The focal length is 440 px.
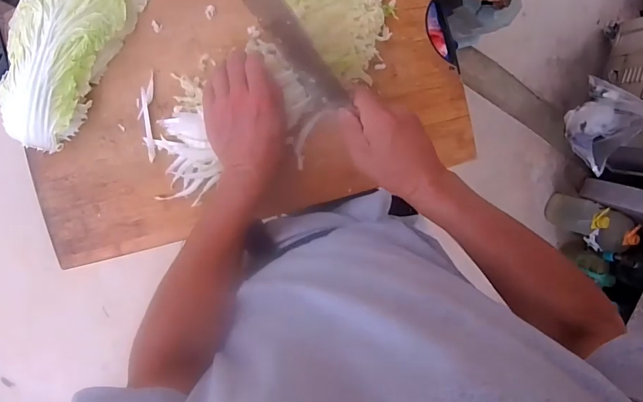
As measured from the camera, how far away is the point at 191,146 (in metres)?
0.494

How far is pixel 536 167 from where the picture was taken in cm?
165.0

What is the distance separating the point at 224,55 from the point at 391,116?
9.10 inches

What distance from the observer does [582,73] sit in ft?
5.469

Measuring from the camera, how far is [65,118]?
0.450 m

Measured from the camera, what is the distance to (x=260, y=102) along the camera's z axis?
459 millimetres

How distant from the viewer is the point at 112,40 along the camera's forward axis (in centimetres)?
46.3

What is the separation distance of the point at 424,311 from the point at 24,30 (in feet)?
1.763

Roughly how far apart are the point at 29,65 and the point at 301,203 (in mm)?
380

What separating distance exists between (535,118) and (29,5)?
174.6 cm

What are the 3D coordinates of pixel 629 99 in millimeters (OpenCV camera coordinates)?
(1109, -347, 1261)

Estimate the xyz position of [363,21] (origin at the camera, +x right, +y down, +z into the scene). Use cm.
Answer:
(5.0, -21.7, 49.6)

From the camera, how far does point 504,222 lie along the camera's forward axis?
386mm

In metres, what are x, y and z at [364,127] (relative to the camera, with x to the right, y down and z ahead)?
(0.041, -0.070, 0.414)

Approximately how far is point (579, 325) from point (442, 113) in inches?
12.83

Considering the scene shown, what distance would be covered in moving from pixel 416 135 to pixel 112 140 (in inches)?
14.30

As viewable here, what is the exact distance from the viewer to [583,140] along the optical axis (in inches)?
50.33

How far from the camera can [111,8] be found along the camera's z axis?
0.448 metres
